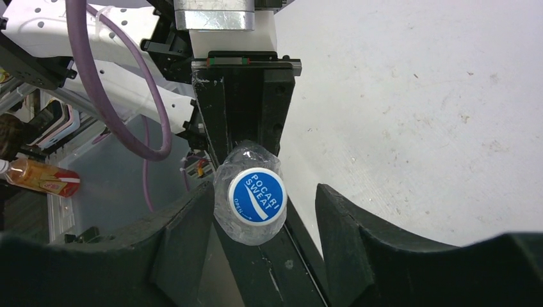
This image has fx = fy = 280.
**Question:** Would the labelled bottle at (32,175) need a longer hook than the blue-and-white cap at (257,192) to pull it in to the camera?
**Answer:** yes

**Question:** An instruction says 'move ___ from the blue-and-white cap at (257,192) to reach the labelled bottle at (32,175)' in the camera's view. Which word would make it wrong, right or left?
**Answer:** right

